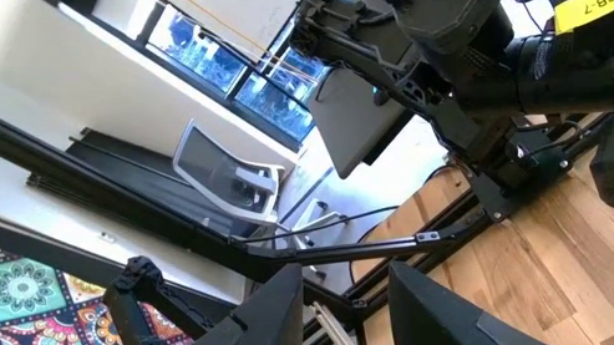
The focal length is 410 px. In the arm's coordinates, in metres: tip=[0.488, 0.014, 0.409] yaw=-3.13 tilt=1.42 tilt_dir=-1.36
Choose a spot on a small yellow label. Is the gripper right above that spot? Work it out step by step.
Small yellow label: pixel (583, 9)
Going straight down, the gripper lands: below the picture
Error right in the picture ~ 0.120 m
Error up in the picture ~ 0.164 m
Picture right, in the arm's axes = (cos(yaw), sin(yaw)) = (cos(-3.13), sin(-3.13)) = (-1.000, -0.012)
Picture up, in the arm's axes = (-sin(yaw), cos(yaw)) = (0.012, -1.000)
Move = error right * picture right + error up * picture up = 0.120 * (-1.000, -0.012) + 0.164 * (0.012, -1.000) = (-0.118, -0.165) m
New position = tip + move = (0.488, 0.014) + (-0.118, -0.165) = (0.370, -0.151) m
Length of the move = sqrt((-0.118)**2 + (-0.165)**2) = 0.203 m
Lined up (within 0.02 m)? 0.203 >= 0.02, so no
